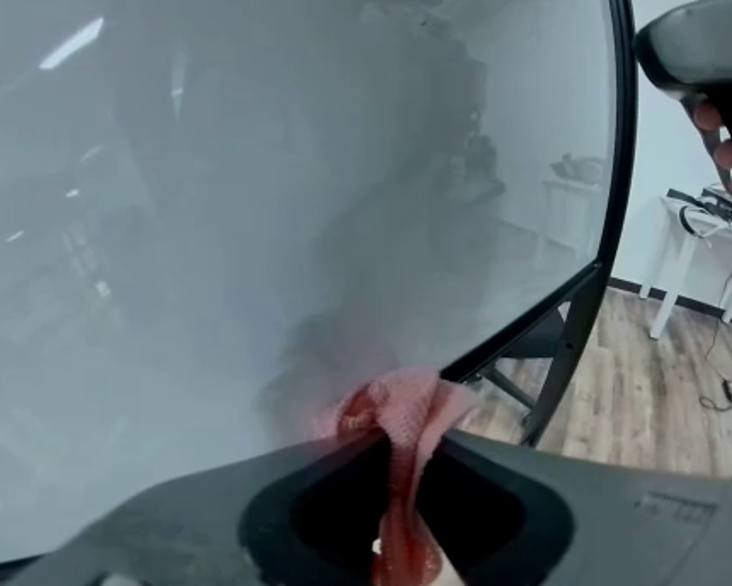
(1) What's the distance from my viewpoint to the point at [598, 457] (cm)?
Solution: 62.2 cm
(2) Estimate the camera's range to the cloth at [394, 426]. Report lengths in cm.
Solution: 9.0 cm
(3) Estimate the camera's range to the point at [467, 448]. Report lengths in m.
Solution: 0.069 m
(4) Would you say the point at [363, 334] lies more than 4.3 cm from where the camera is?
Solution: Yes
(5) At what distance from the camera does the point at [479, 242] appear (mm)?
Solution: 118 mm
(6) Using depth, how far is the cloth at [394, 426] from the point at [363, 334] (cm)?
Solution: 3.8 cm
